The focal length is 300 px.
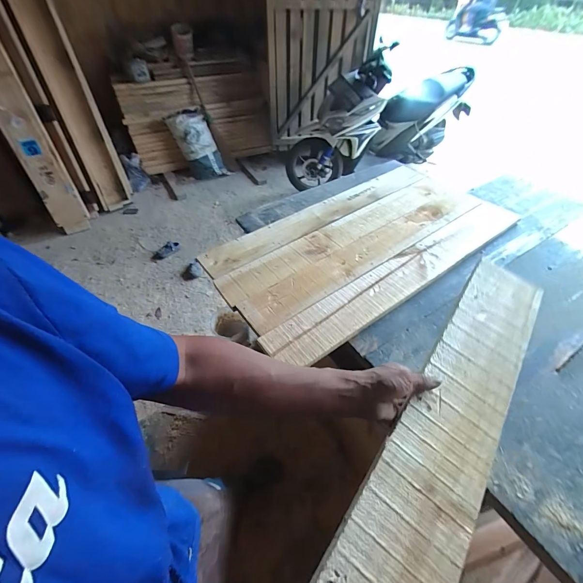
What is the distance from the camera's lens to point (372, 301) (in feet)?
2.70

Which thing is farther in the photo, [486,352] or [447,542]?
[486,352]

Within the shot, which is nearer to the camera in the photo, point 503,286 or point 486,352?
point 486,352

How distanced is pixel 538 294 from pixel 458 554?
488 millimetres

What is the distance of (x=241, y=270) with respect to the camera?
916mm

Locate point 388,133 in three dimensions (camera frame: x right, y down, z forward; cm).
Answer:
(79.9, -130.8, 251.2)

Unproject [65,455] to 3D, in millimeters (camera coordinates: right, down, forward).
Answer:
(-152, 111, 205)

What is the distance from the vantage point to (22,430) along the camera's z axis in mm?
181

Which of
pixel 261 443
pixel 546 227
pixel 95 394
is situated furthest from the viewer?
pixel 261 443

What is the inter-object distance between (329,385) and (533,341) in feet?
2.06

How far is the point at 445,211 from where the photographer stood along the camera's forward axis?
3.565ft

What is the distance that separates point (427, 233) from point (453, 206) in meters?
0.20

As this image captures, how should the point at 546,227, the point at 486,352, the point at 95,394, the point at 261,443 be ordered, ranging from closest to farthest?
the point at 95,394 → the point at 486,352 → the point at 546,227 → the point at 261,443

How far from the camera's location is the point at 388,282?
2.830ft

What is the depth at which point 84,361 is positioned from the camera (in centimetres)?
23.6

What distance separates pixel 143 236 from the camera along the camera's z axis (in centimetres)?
237.8

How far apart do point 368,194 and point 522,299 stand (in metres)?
0.74

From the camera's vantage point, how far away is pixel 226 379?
1.206 ft

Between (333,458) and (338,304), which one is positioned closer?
(338,304)

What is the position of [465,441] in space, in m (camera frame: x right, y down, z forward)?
(0.243, 0.209, 0.424)

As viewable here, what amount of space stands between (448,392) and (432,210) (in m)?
0.82

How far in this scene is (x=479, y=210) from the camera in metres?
1.09

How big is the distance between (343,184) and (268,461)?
47.36 inches
